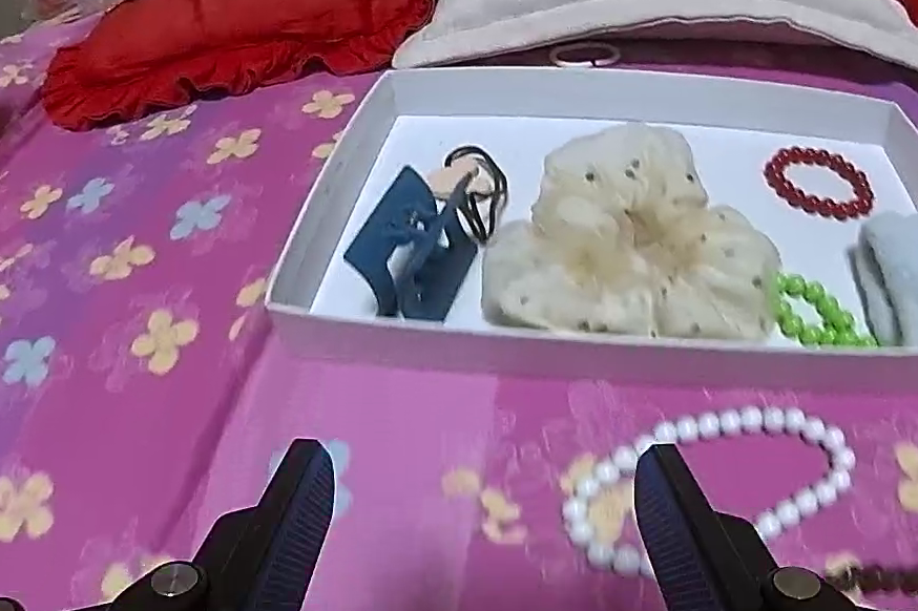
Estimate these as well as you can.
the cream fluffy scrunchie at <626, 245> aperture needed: 11.1 cm
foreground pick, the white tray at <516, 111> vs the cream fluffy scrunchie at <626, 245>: the cream fluffy scrunchie
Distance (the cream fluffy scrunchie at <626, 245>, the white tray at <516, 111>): 16.5 cm
